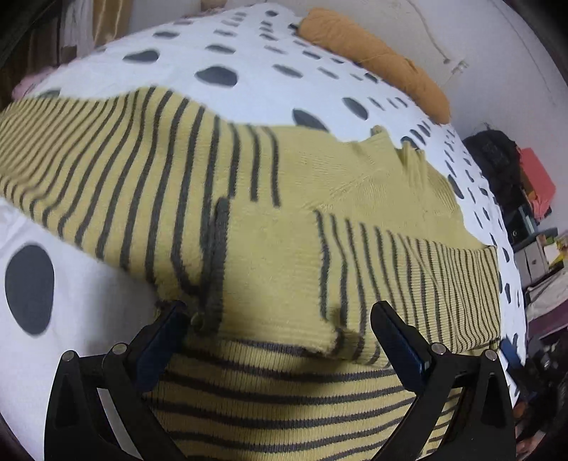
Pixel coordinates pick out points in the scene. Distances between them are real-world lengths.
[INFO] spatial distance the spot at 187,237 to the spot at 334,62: 75.3 cm
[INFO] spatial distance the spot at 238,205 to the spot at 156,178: 6.5 cm
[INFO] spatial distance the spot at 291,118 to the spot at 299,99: 7.2 cm
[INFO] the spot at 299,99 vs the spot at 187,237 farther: The spot at 299,99
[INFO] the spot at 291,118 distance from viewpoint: 24.8 cm
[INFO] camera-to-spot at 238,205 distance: 14.3 cm
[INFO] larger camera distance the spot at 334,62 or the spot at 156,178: The spot at 334,62
